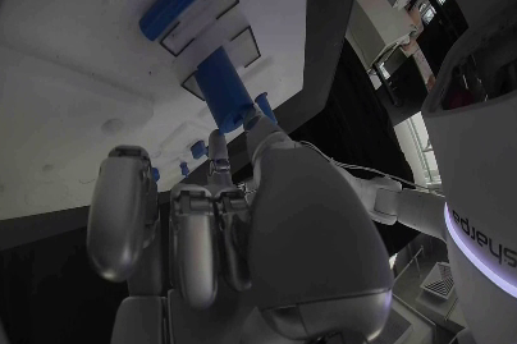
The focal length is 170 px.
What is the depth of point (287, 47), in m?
0.179
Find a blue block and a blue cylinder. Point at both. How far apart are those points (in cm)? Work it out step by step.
Blue block: at (179, 1), depth ≈ 7.4 cm
Blue cylinder: at (227, 97), depth ≈ 11.7 cm
Gap across the image ≈ 4.2 cm
Depth gap = 11.7 - 7.4 = 4.3 cm
Total distance = sqrt(gap across the image^2 + depth gap^2) = sqrt(4.2^2 + 4.3^2) = 6.0 cm
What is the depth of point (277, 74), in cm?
21.9
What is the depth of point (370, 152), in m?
1.168
